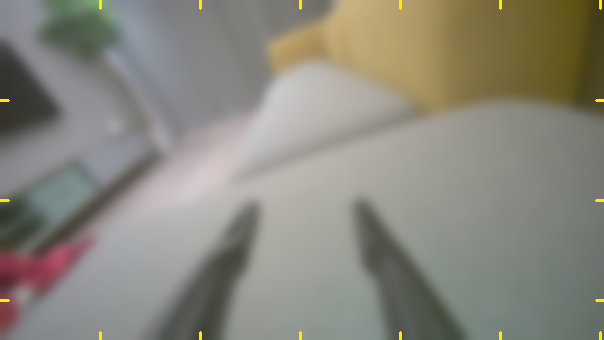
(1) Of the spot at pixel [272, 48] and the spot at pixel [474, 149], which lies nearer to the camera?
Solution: spot at pixel [474, 149]
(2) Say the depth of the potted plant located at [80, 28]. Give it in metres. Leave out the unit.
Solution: 2.36
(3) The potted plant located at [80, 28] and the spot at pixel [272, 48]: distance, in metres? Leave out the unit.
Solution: 2.10
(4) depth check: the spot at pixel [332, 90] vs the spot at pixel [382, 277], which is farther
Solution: spot at pixel [332, 90]
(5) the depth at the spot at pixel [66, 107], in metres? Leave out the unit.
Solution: 2.23
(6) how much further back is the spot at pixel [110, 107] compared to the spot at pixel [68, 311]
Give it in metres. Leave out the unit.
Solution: 2.44
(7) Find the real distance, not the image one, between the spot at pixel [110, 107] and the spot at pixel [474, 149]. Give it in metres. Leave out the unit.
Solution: 3.66
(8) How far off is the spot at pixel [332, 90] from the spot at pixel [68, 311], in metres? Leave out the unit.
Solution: 0.86
